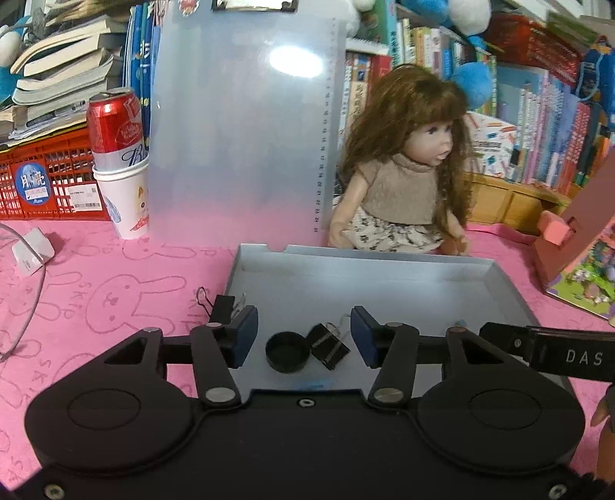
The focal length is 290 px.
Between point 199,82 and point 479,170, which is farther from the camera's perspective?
point 479,170

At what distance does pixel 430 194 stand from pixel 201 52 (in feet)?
1.047

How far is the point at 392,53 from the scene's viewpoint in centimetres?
32.5

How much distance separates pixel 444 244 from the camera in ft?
1.079

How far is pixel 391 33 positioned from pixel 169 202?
0.371 meters

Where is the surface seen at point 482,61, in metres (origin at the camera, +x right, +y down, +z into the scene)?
(0.294, -0.300, 0.338)

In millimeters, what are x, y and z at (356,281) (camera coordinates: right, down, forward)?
(51, 40, 288)

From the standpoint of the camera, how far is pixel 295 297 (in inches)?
10.40

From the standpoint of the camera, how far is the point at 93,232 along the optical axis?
318mm

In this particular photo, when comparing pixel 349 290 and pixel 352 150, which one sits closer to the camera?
pixel 349 290

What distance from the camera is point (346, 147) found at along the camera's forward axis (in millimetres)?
317

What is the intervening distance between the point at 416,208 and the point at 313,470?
0.327m

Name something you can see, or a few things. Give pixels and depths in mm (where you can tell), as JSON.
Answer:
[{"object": "translucent clipboard", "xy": [246, 127], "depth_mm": 295}, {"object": "grey tray", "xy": [384, 265], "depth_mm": 290}, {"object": "red crate", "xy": [42, 181]}, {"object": "paper cup", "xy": [124, 200], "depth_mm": 286}, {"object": "black cap", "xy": [287, 352], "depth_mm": 204}, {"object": "black binder clip", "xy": [331, 350], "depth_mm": 206}]

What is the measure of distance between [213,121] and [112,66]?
0.536 feet

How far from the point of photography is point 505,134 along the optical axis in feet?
1.181

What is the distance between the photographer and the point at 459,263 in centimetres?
29.6

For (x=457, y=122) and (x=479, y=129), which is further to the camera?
(x=479, y=129)

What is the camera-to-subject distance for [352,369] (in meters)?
0.208
